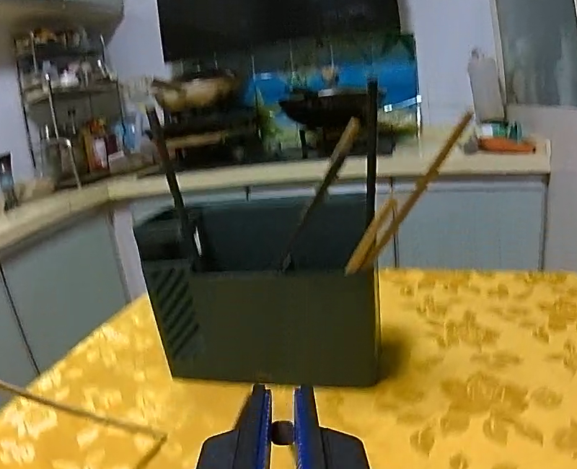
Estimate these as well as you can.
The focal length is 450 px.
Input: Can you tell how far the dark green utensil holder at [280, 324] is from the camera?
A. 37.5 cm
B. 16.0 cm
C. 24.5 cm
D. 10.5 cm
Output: A.
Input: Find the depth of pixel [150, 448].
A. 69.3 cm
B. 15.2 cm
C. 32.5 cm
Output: C.
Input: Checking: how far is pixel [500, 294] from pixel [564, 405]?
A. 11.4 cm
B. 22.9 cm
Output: B.
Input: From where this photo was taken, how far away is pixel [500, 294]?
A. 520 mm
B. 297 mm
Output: A.
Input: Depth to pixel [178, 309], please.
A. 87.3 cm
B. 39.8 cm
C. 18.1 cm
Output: B.
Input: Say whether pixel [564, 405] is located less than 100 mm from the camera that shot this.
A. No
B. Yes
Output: A.
